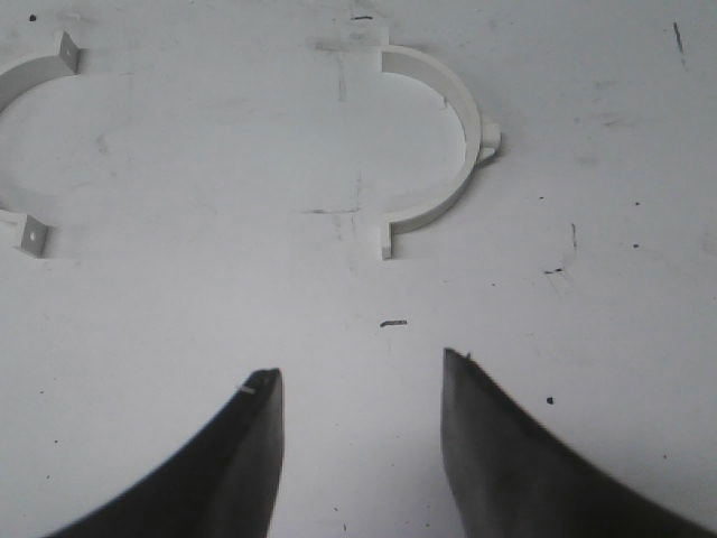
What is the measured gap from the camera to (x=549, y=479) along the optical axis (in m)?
0.07

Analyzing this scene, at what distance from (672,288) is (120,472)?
1.058ft

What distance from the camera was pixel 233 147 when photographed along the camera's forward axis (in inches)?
14.09

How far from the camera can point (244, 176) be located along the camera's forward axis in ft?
1.15

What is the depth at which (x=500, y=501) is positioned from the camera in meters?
0.08

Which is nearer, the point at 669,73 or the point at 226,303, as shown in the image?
the point at 226,303

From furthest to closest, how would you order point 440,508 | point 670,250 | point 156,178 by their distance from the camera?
point 156,178, point 670,250, point 440,508

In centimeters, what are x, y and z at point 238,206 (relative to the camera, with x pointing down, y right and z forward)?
(-3.1, -7.3, 34.5)

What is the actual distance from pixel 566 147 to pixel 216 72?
0.772 feet

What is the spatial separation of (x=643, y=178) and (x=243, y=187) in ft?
0.81

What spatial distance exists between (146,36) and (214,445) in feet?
1.23

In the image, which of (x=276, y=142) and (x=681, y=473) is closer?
(x=681, y=473)

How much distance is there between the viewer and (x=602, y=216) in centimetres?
33.3

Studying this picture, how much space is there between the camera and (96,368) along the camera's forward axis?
0.32m

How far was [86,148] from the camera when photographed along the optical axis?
14.21 inches

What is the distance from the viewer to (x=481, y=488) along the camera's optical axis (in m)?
0.09

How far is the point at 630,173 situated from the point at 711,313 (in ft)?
0.31

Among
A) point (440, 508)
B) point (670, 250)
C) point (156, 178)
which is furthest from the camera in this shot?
point (156, 178)

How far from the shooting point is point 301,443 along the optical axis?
299 mm

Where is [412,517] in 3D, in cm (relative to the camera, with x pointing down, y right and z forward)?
(13.4, 3.0, 28.6)

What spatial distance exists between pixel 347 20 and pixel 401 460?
0.29 meters

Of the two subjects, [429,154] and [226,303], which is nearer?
[226,303]

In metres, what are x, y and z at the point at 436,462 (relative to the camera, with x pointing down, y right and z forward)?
(0.109, 0.043, 0.294)
